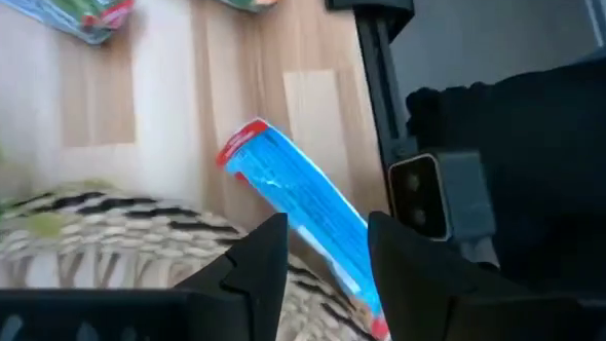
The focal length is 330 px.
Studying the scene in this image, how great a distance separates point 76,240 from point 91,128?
2.45 inches

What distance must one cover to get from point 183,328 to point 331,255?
0.454 ft

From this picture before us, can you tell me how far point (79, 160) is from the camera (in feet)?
0.589

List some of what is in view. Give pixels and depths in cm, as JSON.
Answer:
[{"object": "bar", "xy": [293, 192], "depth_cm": 16.6}, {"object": "black frame rail", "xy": [374, 75], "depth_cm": 22.7}]

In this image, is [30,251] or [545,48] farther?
[545,48]

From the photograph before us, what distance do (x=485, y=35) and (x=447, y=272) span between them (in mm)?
1315

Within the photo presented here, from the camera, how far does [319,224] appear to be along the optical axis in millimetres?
167

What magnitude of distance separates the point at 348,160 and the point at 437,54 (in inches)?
40.32

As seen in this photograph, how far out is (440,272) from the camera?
0.066 meters

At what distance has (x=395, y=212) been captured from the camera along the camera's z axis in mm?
203

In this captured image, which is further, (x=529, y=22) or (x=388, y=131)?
(x=529, y=22)

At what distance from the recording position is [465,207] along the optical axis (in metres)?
0.162

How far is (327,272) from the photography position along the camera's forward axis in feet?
0.635

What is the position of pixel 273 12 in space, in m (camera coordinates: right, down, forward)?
(-0.020, -0.106, 0.223)

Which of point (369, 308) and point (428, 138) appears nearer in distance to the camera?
point (369, 308)

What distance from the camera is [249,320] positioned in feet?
0.195

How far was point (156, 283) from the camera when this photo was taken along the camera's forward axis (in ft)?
0.567

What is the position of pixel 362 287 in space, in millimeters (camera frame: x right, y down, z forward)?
(31, 61, 174)
